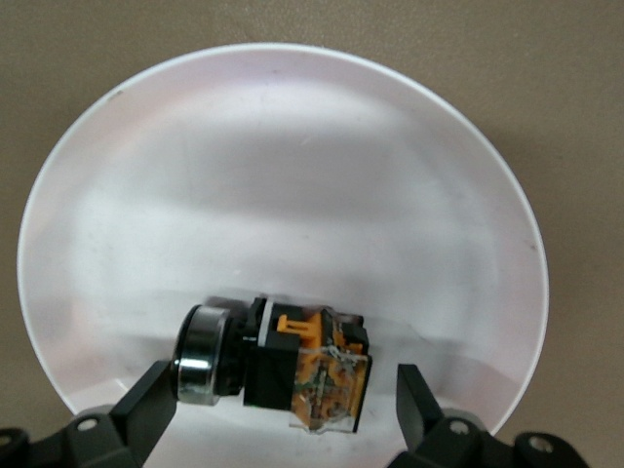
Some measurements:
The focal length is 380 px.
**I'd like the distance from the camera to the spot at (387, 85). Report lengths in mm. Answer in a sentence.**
It's roughly 109 millimetres from the lens.

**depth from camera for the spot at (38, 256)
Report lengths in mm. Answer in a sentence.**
Its depth is about 134 millimetres.

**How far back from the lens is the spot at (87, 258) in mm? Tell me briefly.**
Somewhere near 146 millimetres.

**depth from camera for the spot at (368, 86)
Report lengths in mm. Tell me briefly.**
113 millimetres.

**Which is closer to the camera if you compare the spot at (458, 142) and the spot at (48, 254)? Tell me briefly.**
Closer: the spot at (458, 142)

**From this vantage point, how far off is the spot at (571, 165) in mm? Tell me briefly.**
Somewhere near 130 millimetres.

